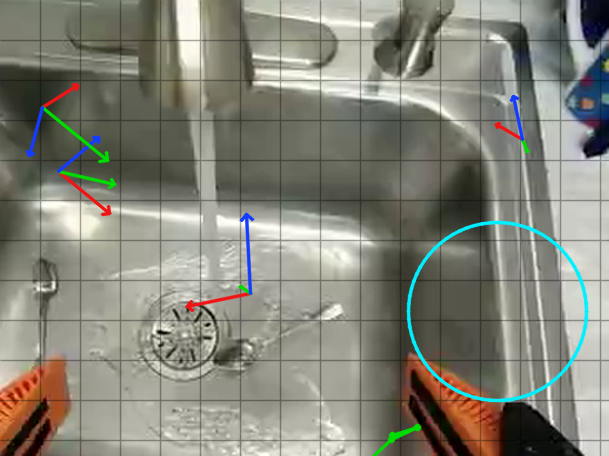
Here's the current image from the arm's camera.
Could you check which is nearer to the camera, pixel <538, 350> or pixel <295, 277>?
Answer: Pixel <538, 350>.
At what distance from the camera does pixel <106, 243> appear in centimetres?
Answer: 53.1 centimetres.
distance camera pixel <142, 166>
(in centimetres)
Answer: 50.6 centimetres.
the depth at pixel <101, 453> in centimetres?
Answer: 44.1 centimetres.
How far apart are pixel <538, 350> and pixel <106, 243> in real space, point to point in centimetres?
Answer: 47.4 centimetres.
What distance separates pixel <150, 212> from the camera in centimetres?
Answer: 54.6 centimetres.
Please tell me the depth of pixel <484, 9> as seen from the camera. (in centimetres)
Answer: 48.0 centimetres.
